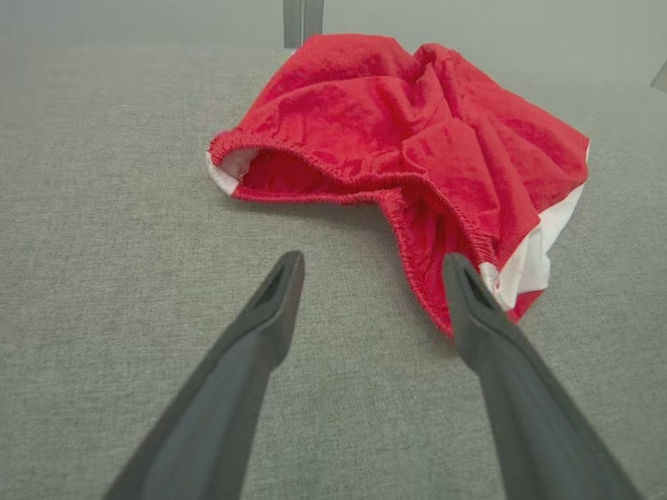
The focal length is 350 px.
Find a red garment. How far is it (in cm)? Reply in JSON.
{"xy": [383, 127], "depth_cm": 25.3}
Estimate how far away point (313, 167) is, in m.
0.206
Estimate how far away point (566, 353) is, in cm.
18.6
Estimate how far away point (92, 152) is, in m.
0.222
